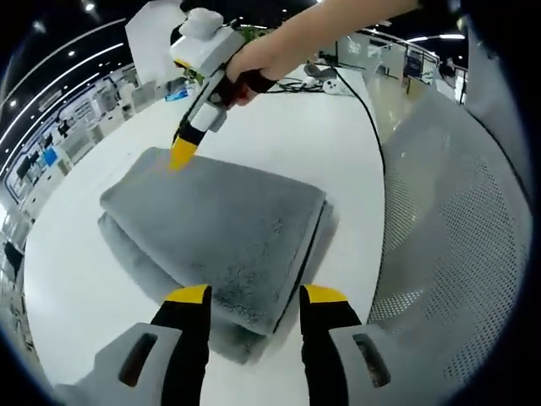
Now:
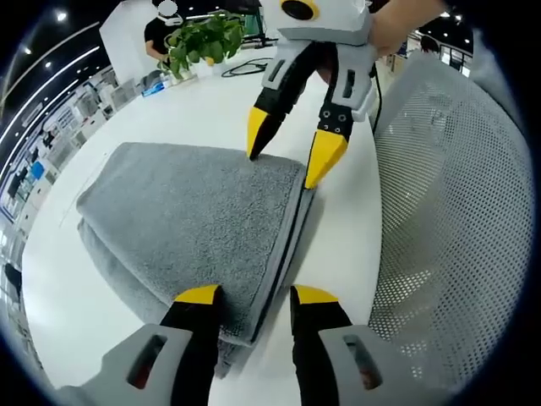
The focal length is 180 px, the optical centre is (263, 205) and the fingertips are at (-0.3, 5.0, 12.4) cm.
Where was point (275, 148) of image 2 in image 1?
[297, 173]
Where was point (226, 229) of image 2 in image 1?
[254, 237]
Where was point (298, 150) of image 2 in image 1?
[319, 178]
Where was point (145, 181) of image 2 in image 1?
[175, 187]
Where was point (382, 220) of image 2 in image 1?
[383, 241]
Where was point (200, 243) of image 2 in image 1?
[230, 246]
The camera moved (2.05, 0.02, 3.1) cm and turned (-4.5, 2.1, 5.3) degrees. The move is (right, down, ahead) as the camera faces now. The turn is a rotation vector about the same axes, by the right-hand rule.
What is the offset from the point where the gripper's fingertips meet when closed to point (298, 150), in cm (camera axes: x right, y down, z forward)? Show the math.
Same point in image 1: (319, 178)
Lens distortion: too large to triangulate
Estimated depth ~ 21.1 cm
Right of the camera ~ 4.3 cm
Down from the camera ~ -6.7 cm
From the fingertips = (right, down, depth) - fingertips = (4.3, -6.7, 21.1) - (-0.3, 5.0, 12.4) = (4.6, -11.7, 8.7) cm
Would closing now pinch that exact spot? no
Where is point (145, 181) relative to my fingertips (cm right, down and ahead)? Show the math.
Same point in image 1: (175, 187)
Lens distortion: too large to triangulate
Estimated depth ~ 18.8 cm
Right of the camera ~ -14.7 cm
Down from the camera ~ -3.0 cm
From the fingertips = (right, down, depth) - fingertips = (-14.7, -3.0, 18.8) - (-0.3, 5.0, 12.4) = (-14.4, -8.0, 6.4) cm
Would closing now pinch that exact spot? no
